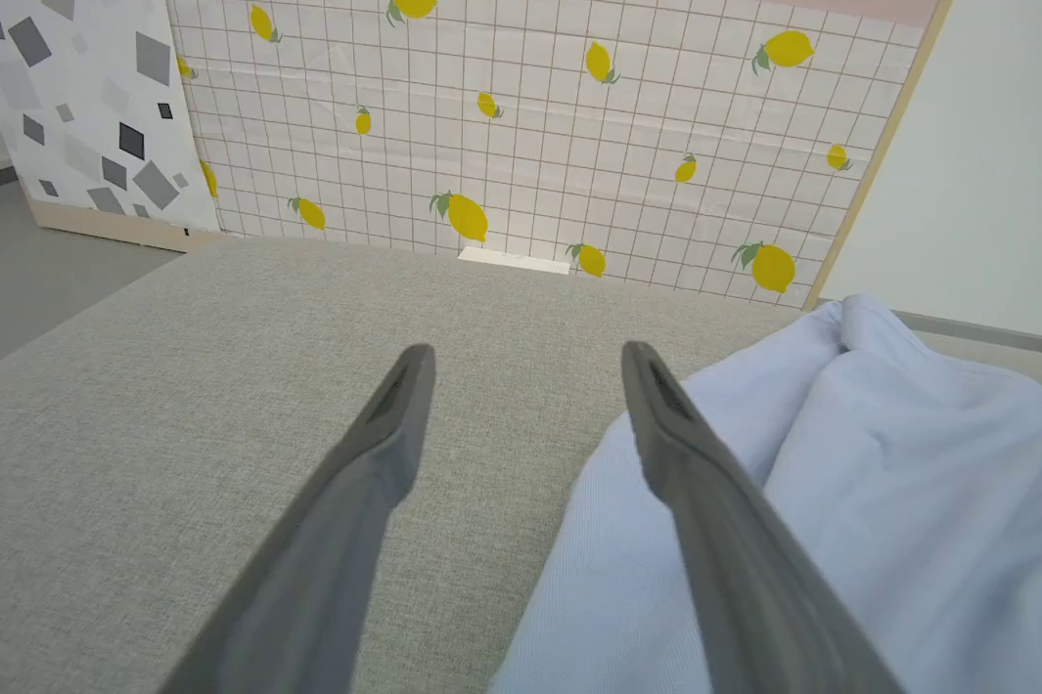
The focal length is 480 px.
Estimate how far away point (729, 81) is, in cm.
75.1
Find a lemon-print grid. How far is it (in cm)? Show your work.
Position in the image: (566, 177)
Edge pixels: (199, 78), (867, 164)
Span in pixels = √((867 − 199)² + (164 − 78)²) = 674 px
True span ≈ 121.7 cm
Depth = focal length × true span ÷ span in pixels = 480 × 121.7 ÷ 674 = 86.7 cm
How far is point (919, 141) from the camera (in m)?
0.877
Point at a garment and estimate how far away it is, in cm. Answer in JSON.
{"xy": [949, 482], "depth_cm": 22.5}
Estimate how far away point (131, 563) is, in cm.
18.5
